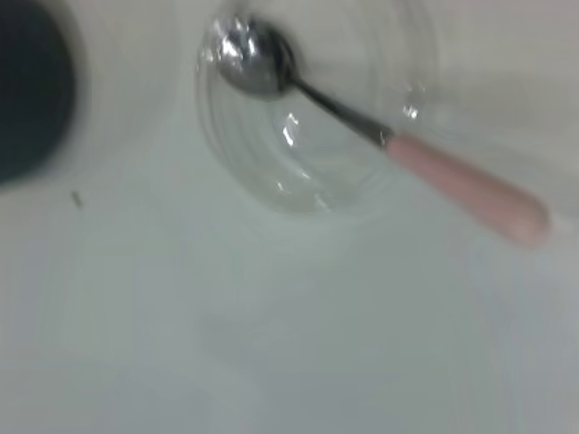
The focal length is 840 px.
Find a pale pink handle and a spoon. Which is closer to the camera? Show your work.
Pale pink handle: pixel (468, 192), depth ≈ 26.9 cm
Spoon: pixel (256, 56), depth ≈ 30.8 cm
Compare the depths: 26.9 < 30.8
Closer: pale pink handle
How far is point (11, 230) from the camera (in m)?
0.402
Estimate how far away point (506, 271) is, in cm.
28.0
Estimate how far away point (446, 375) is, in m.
0.302
